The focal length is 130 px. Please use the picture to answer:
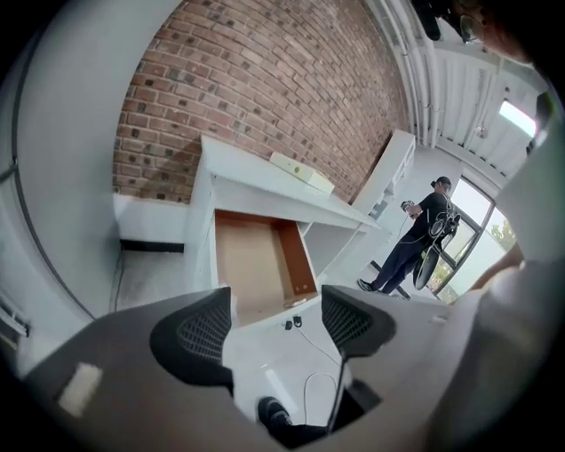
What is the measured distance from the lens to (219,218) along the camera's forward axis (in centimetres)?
39.3

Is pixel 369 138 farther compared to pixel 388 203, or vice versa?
pixel 388 203

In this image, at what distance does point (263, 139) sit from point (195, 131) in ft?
1.191

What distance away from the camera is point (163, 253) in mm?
696

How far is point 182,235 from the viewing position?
2.365 ft

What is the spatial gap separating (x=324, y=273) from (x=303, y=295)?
3.190ft

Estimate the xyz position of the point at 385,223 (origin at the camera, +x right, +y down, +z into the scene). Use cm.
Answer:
(205.7, -4.0, 230.9)

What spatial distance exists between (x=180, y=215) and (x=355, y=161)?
1.596 meters

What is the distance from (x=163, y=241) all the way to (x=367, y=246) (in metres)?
1.942

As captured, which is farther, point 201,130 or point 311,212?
point 201,130

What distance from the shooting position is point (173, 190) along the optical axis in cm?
58.0

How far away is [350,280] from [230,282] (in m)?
1.633

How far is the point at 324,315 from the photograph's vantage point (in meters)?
0.084

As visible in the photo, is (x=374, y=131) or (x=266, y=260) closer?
(x=266, y=260)

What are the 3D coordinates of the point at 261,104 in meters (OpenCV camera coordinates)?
(-0.102, -0.633, 0.542)

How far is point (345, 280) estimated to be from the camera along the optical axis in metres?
1.471

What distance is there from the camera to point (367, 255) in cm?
146.4

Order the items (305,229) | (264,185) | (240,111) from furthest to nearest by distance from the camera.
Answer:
(240,111), (305,229), (264,185)

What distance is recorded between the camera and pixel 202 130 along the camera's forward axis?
49.0 centimetres

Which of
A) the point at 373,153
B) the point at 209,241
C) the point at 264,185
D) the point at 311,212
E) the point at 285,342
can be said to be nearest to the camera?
the point at 264,185

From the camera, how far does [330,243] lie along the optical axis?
90.1 centimetres

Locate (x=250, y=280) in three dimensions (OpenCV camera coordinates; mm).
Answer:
(-89, 155, 362)

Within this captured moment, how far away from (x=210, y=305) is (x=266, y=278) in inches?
13.61
